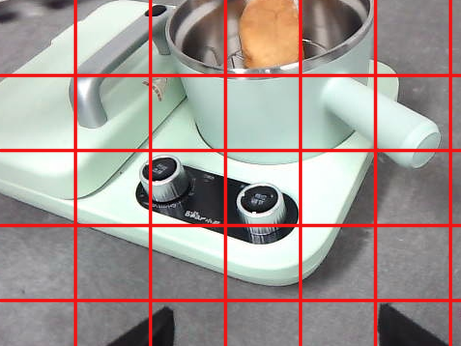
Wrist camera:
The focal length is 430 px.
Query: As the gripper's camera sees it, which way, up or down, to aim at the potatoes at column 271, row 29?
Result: up
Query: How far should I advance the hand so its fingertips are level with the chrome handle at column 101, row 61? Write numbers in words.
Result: twenty-six centimetres
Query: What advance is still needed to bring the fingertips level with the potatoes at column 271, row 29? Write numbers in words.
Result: twenty-five centimetres
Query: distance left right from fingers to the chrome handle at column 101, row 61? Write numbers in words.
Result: left by fourteen centimetres
